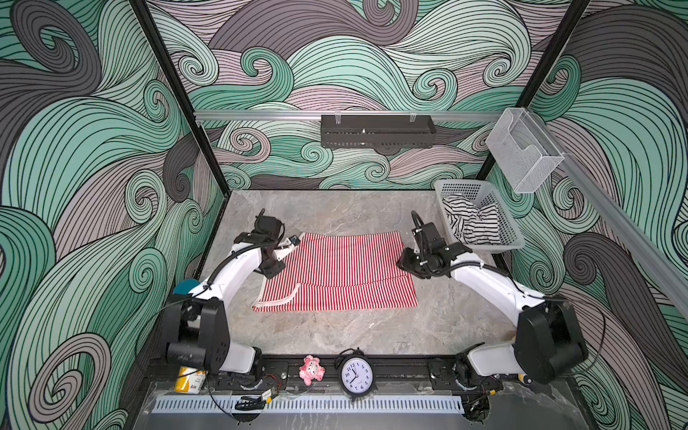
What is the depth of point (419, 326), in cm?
84.1
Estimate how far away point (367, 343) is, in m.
0.807
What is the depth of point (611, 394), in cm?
65.0
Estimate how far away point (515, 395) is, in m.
0.719
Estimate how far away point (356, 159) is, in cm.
113.9
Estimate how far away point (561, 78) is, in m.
0.791
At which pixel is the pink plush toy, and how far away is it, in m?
(311, 370), 0.726 m
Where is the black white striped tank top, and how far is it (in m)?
(471, 224), 1.060 m
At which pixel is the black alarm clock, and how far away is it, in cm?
(357, 374), 73.0 cm
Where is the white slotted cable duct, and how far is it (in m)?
(357, 402), 0.712 m
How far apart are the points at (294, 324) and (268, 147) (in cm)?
70.6
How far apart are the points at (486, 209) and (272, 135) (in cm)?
92.9
